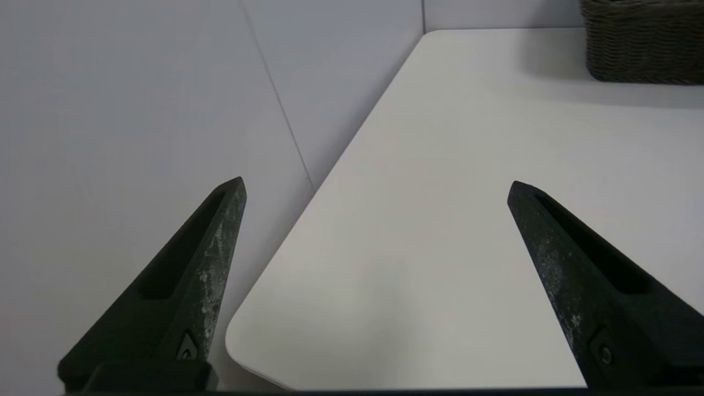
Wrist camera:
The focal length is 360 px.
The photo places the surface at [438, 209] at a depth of 13.4 in.
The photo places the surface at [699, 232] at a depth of 10.7 in.
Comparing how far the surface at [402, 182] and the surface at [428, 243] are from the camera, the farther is the surface at [402, 182].
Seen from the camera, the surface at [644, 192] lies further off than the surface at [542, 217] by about 8.1 in.
